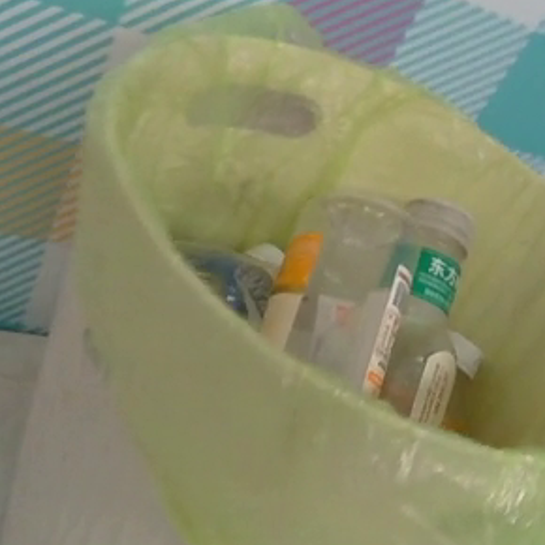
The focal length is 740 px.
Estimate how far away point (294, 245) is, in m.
0.323
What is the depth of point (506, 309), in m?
0.418
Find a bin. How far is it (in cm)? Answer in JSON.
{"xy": [350, 532], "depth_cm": 22.1}
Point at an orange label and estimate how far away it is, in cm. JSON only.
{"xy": [303, 250], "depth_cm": 31.7}
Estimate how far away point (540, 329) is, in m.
0.395
